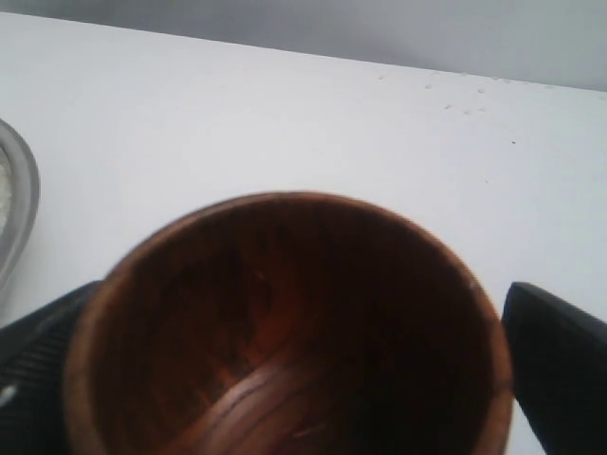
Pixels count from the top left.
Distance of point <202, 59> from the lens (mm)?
345 mm
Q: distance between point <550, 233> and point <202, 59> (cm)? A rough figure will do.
26 cm
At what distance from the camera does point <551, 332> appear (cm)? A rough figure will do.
9 cm
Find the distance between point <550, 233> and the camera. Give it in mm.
209 mm
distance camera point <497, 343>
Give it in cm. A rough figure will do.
8 cm
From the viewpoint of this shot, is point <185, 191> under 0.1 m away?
No
